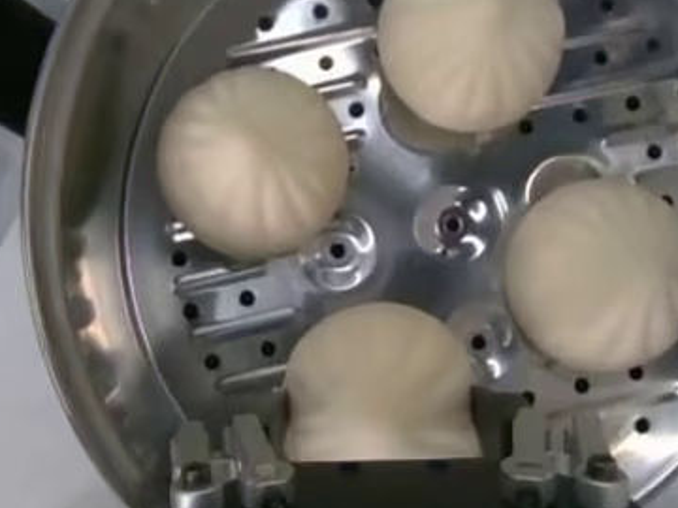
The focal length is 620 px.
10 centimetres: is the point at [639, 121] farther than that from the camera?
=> Yes
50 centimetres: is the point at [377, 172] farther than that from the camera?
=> No
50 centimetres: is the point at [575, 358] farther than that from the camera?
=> No
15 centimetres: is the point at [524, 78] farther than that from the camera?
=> Yes
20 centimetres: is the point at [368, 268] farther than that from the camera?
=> Yes
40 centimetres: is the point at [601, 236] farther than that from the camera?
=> No
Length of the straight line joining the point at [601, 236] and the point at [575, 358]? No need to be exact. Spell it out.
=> Five centimetres
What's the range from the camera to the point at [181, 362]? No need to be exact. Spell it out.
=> Twenty-six centimetres
